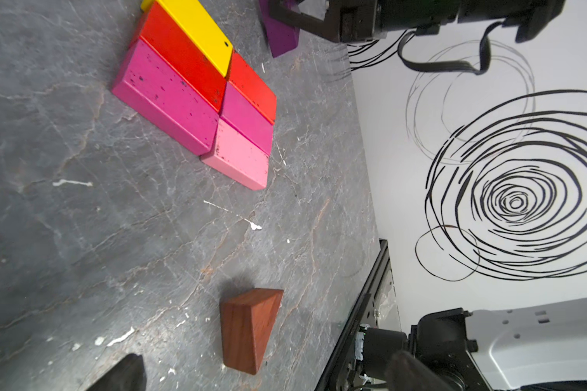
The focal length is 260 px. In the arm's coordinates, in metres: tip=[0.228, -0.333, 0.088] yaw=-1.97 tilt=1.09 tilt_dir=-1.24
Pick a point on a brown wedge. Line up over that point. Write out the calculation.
Brown wedge: at (249, 329)
Going straight down, the gripper lands at: (143, 332)
Offset right in the image ≈ 0.057 m
Offset up in the image ≈ -0.006 m
Image right, in the arm's axes = (cos(yaw), sin(yaw)) = (cos(-1.97), sin(-1.97)) = (-0.389, -0.921)
Image up, in the arm's axes = (-sin(yaw), cos(yaw)) = (0.921, -0.389)
Move = offset right · image right + offset up · image up = 0.057 · (-0.389, -0.921) + (-0.006) · (0.921, -0.389) = (-0.028, -0.050) m
New position = tip + move = (0.228, -0.333) + (-0.028, -0.050) = (0.200, -0.383) m
Distance to move = √((-0.028)² + (-0.050)²) = 0.057 m
Lined up to begin with (within 0.02 m)? 0.057 ≥ 0.02, so no
